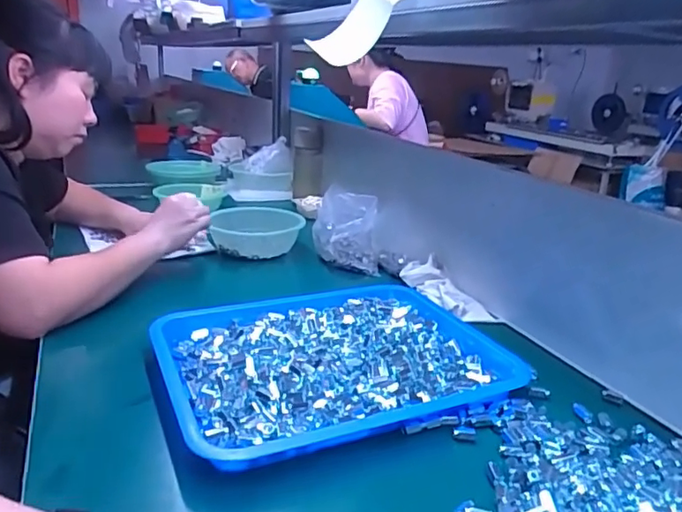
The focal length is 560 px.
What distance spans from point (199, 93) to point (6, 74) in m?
1.681

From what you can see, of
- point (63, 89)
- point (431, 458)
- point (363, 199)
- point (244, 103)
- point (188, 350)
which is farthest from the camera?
point (244, 103)

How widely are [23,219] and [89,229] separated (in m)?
0.350

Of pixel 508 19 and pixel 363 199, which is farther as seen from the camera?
pixel 363 199

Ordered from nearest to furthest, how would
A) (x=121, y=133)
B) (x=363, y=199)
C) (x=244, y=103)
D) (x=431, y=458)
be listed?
(x=431, y=458)
(x=363, y=199)
(x=244, y=103)
(x=121, y=133)

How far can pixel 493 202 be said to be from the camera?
0.854 meters

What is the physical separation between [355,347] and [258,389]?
14.0 centimetres

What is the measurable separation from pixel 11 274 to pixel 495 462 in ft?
1.957

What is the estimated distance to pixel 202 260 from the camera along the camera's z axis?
104.6cm

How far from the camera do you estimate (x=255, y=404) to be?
572 mm

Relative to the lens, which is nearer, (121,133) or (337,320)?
(337,320)

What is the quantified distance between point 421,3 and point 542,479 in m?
0.560

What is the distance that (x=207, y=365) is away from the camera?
63.4 centimetres

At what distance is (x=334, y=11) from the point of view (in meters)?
0.939

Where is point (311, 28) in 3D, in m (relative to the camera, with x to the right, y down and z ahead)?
(-0.057, -0.444, 1.075)

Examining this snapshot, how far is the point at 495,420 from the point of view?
0.591 meters

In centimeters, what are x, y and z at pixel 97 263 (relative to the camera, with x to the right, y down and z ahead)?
(-34.7, 1.0, 80.3)

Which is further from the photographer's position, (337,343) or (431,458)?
(337,343)

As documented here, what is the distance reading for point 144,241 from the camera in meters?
0.851

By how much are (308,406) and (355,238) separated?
0.476 metres

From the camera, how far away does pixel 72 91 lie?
2.977ft

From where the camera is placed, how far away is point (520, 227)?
2.682 ft

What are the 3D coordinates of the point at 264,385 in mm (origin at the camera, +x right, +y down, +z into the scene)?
(-80, 134, 591)
